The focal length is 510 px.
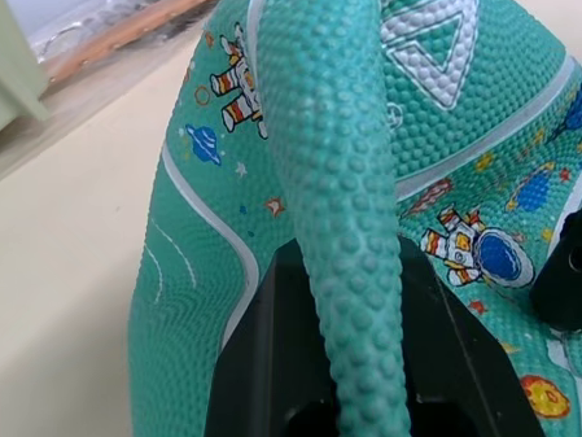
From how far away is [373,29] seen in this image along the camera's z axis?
0.237 ft

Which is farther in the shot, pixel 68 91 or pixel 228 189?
pixel 68 91

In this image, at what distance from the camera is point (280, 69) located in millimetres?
70

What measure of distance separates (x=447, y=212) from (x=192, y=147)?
0.063 meters

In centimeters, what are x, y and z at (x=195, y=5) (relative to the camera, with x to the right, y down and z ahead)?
(-9.4, -20.8, 48.7)

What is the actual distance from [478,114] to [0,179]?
33.7 cm

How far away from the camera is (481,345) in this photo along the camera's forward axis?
0.206 ft

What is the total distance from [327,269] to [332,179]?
1.1 centimetres

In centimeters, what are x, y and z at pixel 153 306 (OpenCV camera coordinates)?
(-3.6, 2.3, 13.3)

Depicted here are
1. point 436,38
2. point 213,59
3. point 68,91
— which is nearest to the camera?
point 436,38

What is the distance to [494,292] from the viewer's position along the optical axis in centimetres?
12.2

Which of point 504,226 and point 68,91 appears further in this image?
point 68,91

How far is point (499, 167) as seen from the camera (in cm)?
11.8

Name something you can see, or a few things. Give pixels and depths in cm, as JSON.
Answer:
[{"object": "ball", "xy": [420, 183], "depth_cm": 10.3}]

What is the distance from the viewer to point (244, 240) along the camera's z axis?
0.375ft

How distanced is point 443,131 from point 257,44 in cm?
4.3

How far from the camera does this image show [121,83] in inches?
16.42

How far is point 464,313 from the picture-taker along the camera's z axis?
6.6 centimetres
